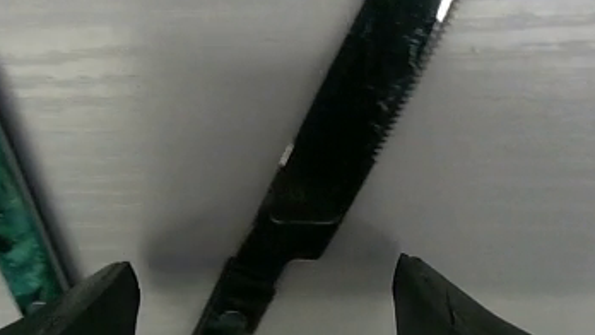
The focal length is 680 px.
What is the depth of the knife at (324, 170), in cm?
14.1
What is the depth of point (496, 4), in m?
0.127
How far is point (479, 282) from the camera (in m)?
0.158
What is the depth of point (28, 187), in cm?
14.7
